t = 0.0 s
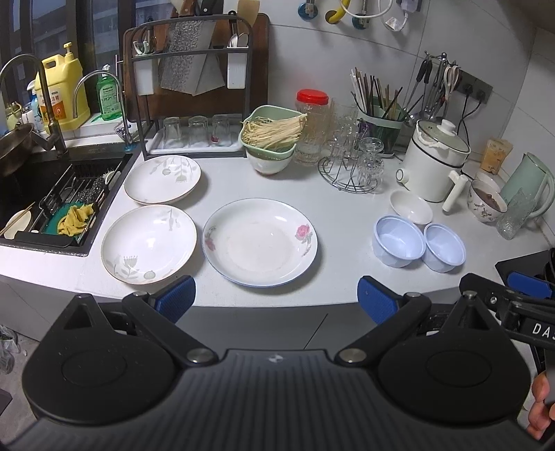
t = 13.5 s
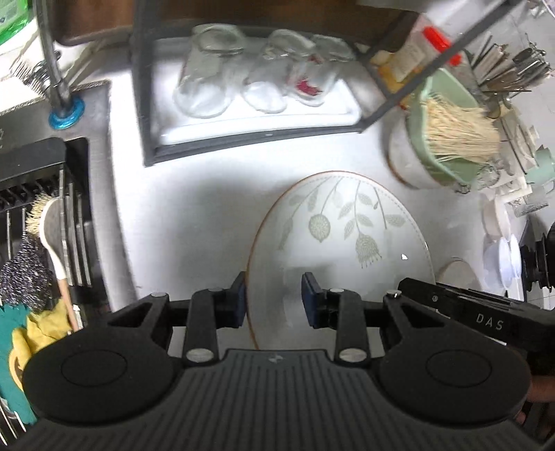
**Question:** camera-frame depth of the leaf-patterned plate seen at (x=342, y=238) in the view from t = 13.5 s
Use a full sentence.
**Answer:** Looking through the camera, the leaf-patterned plate seen at (x=342, y=238) in the view from t = 13.5 s is about 20.7 cm away.

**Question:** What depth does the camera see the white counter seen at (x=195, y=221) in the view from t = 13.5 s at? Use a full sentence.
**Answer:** The white counter seen at (x=195, y=221) in the view from t = 13.5 s has a depth from the camera of 21.9 cm.

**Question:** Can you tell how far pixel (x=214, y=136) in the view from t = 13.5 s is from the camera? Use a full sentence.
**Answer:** Along the camera's viewing axis, pixel (x=214, y=136) in the view from t = 13.5 s is 23.1 cm out.

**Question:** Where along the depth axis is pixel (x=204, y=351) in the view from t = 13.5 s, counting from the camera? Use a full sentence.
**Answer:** The distance between the camera and pixel (x=204, y=351) in the view from t = 13.5 s comes out to 6.2 cm.

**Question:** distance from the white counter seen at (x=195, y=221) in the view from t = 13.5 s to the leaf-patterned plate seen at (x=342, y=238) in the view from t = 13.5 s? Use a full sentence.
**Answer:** The white counter seen at (x=195, y=221) in the view from t = 13.5 s and the leaf-patterned plate seen at (x=342, y=238) in the view from t = 13.5 s are 12.5 cm apart.

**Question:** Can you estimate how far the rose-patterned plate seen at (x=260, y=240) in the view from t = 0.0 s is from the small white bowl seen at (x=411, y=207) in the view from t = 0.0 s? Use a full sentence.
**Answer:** The straight-line distance between the small white bowl seen at (x=411, y=207) in the view from t = 0.0 s and the rose-patterned plate seen at (x=260, y=240) in the view from t = 0.0 s is 38.6 cm.

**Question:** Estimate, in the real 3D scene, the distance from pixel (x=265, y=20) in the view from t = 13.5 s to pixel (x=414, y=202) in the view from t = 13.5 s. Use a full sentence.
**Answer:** The direct distance between pixel (x=265, y=20) in the view from t = 13.5 s and pixel (x=414, y=202) in the view from t = 13.5 s works out to 31.9 cm.

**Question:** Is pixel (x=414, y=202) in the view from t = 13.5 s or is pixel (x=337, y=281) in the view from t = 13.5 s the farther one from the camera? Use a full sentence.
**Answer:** Ranking pixel (x=414, y=202) in the view from t = 13.5 s and pixel (x=337, y=281) in the view from t = 13.5 s by depth, the farther comes out as pixel (x=414, y=202) in the view from t = 13.5 s.

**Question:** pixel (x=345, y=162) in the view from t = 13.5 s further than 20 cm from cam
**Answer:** yes

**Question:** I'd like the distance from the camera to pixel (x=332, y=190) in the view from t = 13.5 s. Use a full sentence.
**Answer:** From the look of it, pixel (x=332, y=190) in the view from t = 13.5 s is 19.7 cm from the camera.

